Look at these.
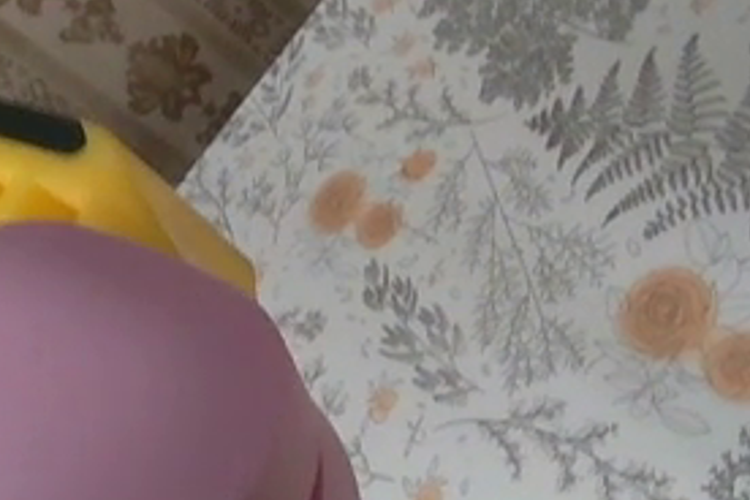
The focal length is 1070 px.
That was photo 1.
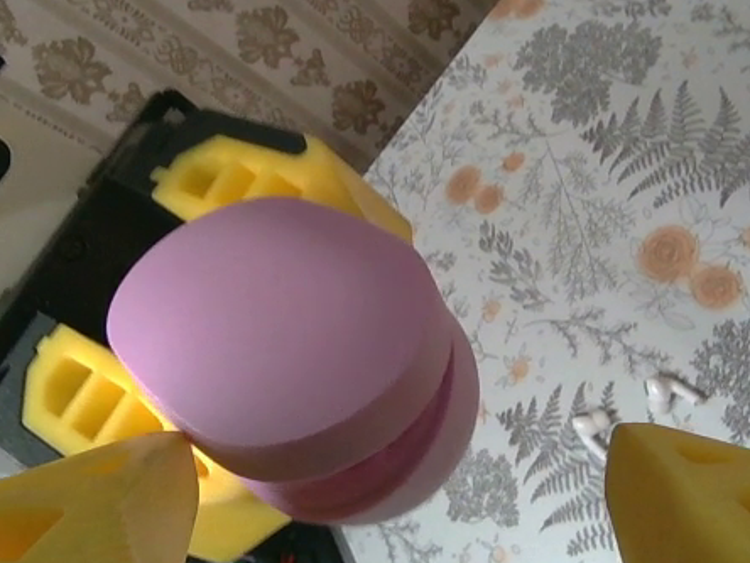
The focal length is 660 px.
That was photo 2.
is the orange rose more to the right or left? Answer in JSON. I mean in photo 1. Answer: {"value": "right"}
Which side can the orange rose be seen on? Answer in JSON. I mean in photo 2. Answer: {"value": "right"}
